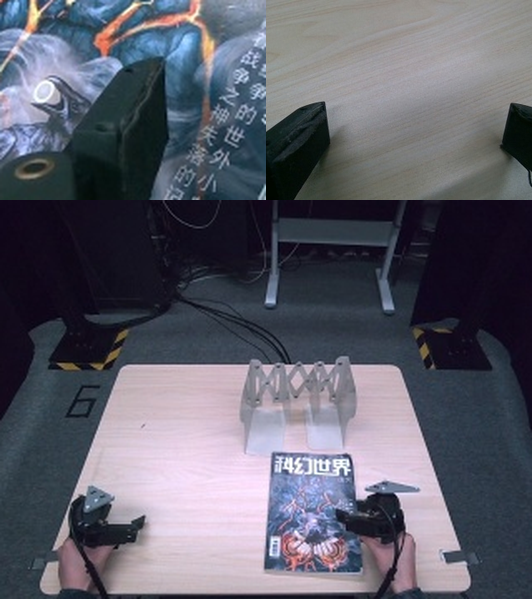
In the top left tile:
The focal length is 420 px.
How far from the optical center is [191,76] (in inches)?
3.98

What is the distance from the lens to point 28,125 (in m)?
0.120

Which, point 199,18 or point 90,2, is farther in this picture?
point 90,2

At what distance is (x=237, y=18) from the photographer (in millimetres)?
101

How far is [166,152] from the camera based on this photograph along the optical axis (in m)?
0.098

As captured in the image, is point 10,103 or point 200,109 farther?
point 10,103

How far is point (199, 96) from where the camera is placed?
0.098 metres

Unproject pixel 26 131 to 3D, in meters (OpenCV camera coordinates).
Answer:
(-0.026, 0.008, 0.119)

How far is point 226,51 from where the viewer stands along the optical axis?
99 mm

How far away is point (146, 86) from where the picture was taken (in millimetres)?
85

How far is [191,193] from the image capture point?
92 millimetres

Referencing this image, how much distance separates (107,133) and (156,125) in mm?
19

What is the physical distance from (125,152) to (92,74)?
0.049 metres

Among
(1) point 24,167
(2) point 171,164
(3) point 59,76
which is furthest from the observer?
(3) point 59,76

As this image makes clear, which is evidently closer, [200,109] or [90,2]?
[200,109]

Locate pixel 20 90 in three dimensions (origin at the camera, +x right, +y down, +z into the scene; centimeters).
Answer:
(-3.0, -0.3, 12.8)

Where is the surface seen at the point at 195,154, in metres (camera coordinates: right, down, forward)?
(0.014, 0.012, 0.094)

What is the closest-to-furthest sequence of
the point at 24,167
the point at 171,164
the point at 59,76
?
the point at 24,167 → the point at 171,164 → the point at 59,76

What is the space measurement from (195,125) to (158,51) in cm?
2.4

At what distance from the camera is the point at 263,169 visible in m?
0.086

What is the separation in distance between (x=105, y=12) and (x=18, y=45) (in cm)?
3.0
